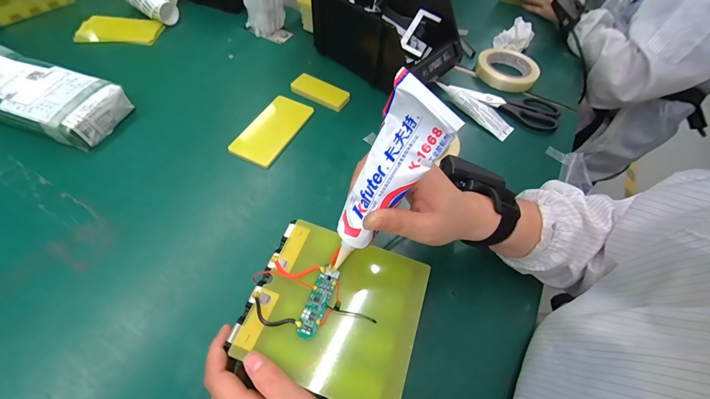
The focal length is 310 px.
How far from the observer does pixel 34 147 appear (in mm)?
431

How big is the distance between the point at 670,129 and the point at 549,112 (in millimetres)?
483

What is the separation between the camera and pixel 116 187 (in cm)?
40.6

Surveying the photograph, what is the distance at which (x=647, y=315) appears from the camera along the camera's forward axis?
22.6cm

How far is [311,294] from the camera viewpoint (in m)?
0.275

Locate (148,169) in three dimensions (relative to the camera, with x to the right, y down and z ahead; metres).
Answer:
(-0.286, -0.041, 0.424)

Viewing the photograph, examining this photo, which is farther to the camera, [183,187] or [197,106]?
[197,106]

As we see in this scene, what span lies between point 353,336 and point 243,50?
55.5cm

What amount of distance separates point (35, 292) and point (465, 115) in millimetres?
616

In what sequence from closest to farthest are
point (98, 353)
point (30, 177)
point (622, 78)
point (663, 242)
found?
point (663, 242) → point (98, 353) → point (30, 177) → point (622, 78)

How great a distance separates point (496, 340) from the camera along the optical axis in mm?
332

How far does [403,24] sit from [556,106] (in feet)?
0.990

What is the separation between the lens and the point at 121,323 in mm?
321

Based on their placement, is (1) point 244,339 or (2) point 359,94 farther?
(2) point 359,94

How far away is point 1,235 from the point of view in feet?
1.193

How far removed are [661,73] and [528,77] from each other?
0.231m

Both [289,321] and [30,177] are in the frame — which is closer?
[289,321]

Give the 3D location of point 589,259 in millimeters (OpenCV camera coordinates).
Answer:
(242, 62, 317)

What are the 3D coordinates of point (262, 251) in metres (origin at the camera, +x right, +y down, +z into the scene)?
(-0.111, 0.063, 0.367)

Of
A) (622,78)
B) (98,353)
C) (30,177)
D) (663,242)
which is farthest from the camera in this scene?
(622,78)

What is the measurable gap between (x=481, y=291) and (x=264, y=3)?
59.4 cm

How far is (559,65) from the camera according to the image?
0.657 meters

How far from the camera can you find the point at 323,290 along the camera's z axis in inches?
10.94
